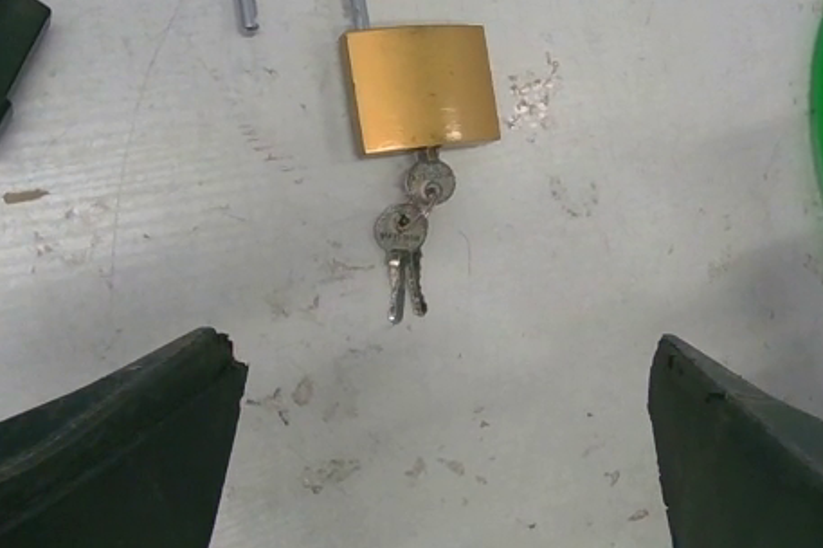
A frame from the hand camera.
1. Compared with the brass padlock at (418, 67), does the key at (402, 226) have more room between it and the photo's top edge?
yes
2. If the photo is rotated 90 degrees clockwise, which ends up farther right: the brass padlock or the key at (402, 226)?
the brass padlock
